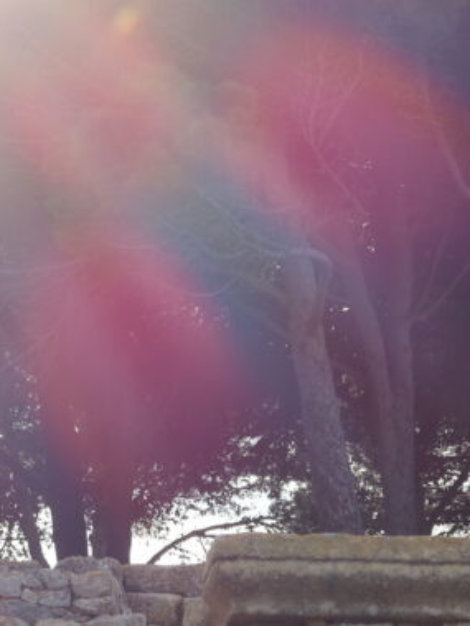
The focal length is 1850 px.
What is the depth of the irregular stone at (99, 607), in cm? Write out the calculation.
Opposite edges: (74, 607), (125, 604)
Real size ≈ 29.1 cm
Size in pixels = √((125 − 74)² + (607 − 604)²) = 51 px
Distance = focal length × real size / size in pixels = 1850 × 29.1 / 51 = 1055.6 cm
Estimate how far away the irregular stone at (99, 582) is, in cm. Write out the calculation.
Opposite edges: (70, 586), (119, 582)
Real size ≈ 28.4 cm
Size in pixels = √((119 − 70)² + (586 − 582)²) = 49 px
Distance = focal length × real size / size in pixels = 1850 × 28.4 / 49 = 1072.2 cm
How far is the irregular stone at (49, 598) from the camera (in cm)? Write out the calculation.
Opposite edges: (22, 598), (71, 598)
Real size ≈ 27.8 cm
Size in pixels = 71 − 22 = 49 px
Distance = focal length × real size / size in pixels = 1850 × 27.8 / 49 = 1049.6 cm
